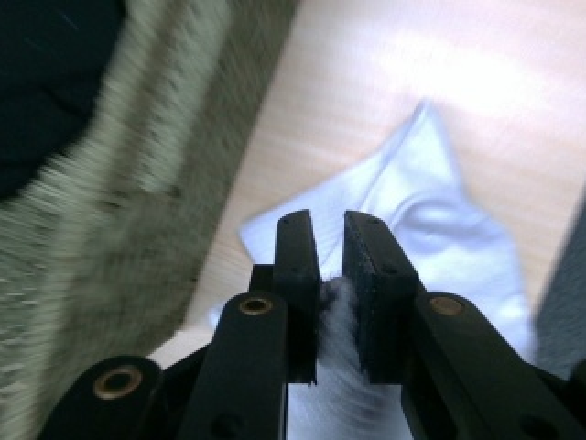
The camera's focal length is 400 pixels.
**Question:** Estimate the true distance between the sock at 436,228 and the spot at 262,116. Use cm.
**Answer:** 11.1 cm

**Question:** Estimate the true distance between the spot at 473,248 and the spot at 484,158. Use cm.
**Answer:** 4.8 cm

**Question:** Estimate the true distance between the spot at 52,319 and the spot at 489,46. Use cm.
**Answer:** 22.7 cm

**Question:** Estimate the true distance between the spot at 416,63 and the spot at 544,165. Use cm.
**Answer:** 8.4 cm

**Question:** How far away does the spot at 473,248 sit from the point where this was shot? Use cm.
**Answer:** 19.5 cm

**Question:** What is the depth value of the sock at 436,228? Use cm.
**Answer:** 19.7 cm

